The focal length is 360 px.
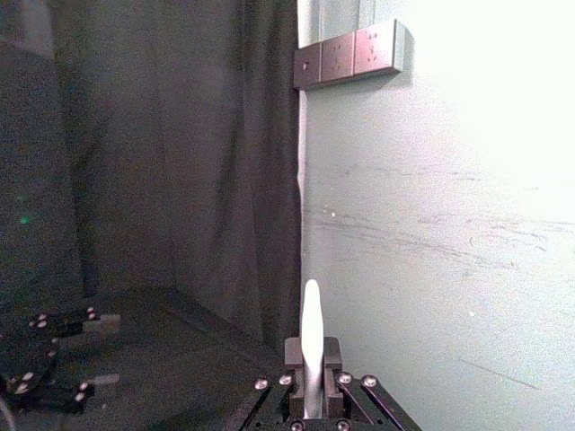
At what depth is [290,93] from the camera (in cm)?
80.1

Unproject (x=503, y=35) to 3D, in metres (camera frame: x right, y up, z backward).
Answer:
(0.334, 0.279, -0.540)

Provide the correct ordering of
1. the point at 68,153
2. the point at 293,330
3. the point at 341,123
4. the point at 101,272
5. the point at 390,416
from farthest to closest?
the point at 293,330
the point at 341,123
the point at 101,272
the point at 68,153
the point at 390,416

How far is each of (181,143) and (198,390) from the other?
0.481 metres

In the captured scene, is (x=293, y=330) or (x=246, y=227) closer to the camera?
(x=246, y=227)

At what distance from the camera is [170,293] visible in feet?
2.365

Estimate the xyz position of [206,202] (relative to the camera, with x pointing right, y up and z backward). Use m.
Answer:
(-0.176, 0.030, -0.769)

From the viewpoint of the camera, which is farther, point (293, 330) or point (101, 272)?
point (293, 330)

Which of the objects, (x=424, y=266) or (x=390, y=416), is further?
(x=424, y=266)

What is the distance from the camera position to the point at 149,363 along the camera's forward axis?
48.8cm

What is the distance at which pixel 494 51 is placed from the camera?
1.805ft

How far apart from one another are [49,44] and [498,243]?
0.826m

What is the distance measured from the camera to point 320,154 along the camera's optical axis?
0.830 metres

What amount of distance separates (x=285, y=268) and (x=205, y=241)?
0.210 meters

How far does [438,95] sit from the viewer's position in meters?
0.619

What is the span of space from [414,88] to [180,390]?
62.0cm

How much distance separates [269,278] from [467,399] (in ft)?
1.575

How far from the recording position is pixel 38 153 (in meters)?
0.609

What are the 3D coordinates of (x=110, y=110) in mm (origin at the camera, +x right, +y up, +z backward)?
(-332, 199, -662)

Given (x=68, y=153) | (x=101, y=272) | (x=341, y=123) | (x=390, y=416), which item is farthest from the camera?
(x=341, y=123)

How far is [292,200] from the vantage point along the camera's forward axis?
2.786 ft

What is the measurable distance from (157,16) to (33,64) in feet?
0.775

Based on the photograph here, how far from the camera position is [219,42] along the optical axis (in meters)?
0.730
